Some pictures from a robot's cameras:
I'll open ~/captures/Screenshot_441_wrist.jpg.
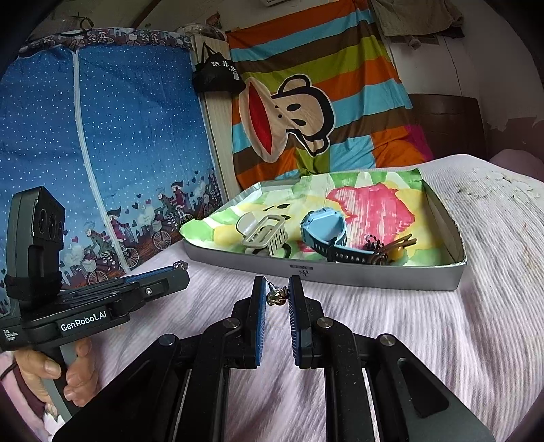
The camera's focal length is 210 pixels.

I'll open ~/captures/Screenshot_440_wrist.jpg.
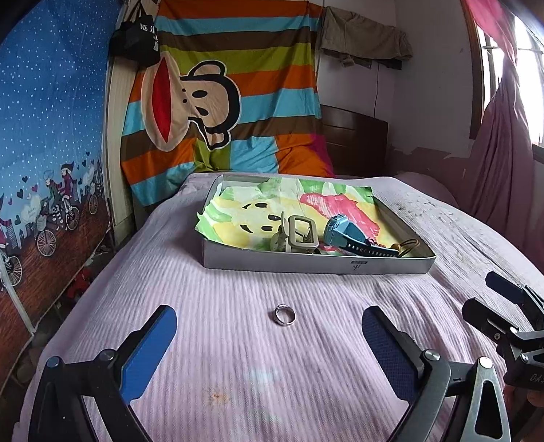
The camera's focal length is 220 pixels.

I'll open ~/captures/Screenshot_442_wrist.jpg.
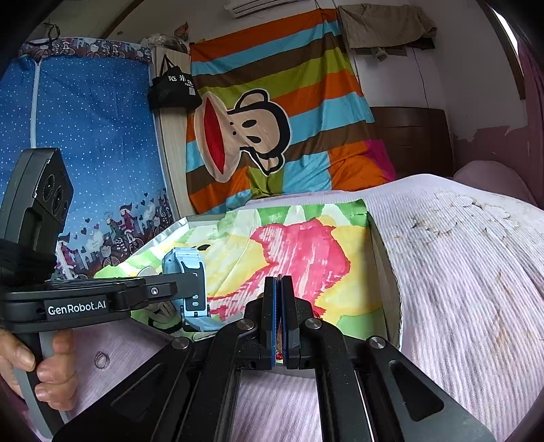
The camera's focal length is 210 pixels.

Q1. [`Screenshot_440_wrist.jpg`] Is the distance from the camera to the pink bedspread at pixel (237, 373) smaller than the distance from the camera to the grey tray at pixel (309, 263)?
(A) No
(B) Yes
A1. B

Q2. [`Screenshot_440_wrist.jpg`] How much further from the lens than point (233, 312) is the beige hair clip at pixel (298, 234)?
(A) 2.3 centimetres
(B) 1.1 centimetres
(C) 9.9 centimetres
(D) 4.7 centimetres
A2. C

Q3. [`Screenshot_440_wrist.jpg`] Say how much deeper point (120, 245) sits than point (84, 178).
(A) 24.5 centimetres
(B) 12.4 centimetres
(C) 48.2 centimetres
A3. C

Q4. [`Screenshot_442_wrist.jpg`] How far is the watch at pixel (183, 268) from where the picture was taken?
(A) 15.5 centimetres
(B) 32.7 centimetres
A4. A

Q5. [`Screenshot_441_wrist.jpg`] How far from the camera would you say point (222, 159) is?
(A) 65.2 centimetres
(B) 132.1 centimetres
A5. B

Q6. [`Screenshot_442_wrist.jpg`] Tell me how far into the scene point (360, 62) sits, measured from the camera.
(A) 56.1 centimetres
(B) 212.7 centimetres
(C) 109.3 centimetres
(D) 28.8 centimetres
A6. C

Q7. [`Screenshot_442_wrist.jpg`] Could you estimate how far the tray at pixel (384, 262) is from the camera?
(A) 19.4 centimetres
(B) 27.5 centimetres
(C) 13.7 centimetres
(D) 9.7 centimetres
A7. A

